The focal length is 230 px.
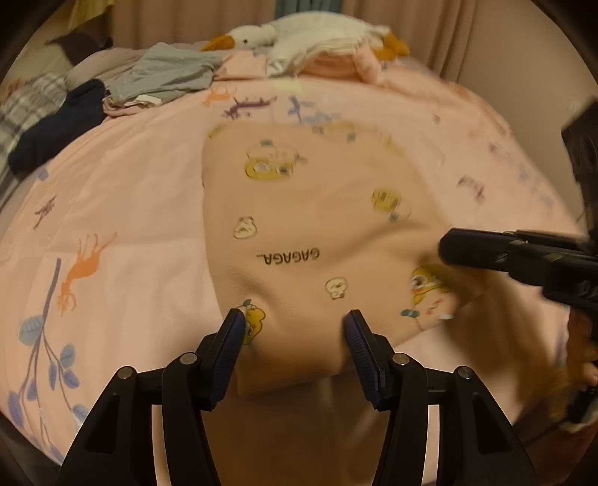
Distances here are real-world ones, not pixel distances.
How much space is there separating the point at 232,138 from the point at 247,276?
0.411 feet

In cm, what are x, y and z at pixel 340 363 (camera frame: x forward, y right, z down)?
(10.7, 2.1, 5.4)

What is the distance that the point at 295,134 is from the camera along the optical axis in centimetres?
18.5

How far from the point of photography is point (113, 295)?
4.69 inches

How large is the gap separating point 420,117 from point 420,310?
0.463 m

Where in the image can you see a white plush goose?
(299, 33)

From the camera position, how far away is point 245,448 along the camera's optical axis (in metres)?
0.081

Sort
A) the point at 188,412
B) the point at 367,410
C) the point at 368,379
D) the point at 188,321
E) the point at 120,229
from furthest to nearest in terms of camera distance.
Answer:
1. the point at 120,229
2. the point at 188,321
3. the point at 367,410
4. the point at 368,379
5. the point at 188,412

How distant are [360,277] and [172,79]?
0.545 metres

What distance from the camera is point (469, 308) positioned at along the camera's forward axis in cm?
13.1

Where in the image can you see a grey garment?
[164, 75]

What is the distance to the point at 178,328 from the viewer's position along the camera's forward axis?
0.114m

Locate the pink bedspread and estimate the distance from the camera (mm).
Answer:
(130, 186), 185 mm

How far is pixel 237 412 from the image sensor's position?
92 mm

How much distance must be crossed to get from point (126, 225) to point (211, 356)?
0.151 m

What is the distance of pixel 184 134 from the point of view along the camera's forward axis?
249mm

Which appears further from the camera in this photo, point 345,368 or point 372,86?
point 372,86

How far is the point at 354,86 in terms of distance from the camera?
42.2 cm

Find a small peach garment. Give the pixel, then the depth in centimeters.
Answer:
[318,224], 14.0 centimeters

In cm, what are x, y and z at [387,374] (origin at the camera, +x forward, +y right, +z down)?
(7.1, 3.2, 4.2)

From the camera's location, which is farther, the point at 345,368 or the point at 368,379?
the point at 345,368
